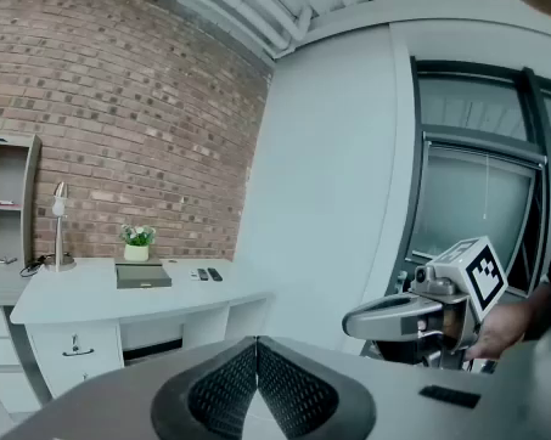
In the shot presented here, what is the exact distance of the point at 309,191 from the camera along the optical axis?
1191mm

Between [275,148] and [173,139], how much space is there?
74.4cm

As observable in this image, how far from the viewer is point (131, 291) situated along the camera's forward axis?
1.821ft

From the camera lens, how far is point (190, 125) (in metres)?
1.089

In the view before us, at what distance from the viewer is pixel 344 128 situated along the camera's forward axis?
111.0 centimetres

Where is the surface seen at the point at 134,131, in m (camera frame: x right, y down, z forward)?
(-0.766, -0.528, 0.831)

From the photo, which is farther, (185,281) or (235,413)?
(185,281)

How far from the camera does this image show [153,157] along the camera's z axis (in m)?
0.942

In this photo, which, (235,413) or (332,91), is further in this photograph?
(332,91)

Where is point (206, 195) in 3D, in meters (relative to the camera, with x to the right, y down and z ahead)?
(-0.487, -0.187, 1.255)

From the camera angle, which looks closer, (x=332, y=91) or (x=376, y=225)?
(x=376, y=225)

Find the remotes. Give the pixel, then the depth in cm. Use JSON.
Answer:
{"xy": [213, 275], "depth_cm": 95.4}

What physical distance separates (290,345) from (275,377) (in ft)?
0.063

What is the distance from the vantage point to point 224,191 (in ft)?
4.493

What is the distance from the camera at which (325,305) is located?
996 millimetres

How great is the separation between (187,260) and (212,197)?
0.487 m

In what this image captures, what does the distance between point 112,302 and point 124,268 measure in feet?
0.906

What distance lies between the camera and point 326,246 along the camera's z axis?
3.487 ft
